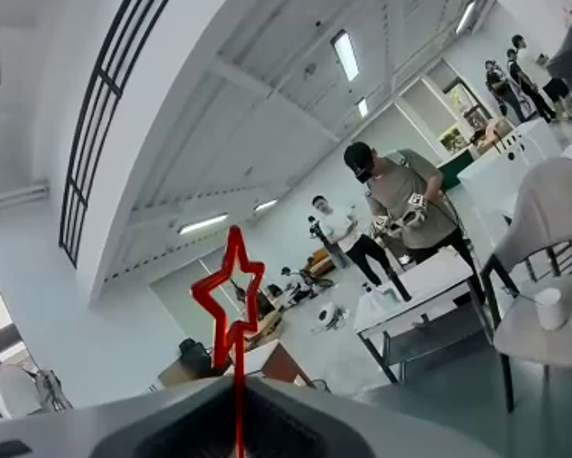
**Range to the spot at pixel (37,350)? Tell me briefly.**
Somewhere near 6.2 feet.

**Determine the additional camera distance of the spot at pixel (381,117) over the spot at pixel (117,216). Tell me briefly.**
The spot at pixel (381,117) is farther by 10.4 feet.

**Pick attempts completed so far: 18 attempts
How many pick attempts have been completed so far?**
So far, 18 pick attempts have been completed.

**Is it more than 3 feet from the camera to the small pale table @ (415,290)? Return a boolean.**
True

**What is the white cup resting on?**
The seat of a chair

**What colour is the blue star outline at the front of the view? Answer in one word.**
Red

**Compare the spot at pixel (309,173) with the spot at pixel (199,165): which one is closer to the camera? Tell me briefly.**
That would be the spot at pixel (199,165).

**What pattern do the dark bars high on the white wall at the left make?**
A grid of black lines

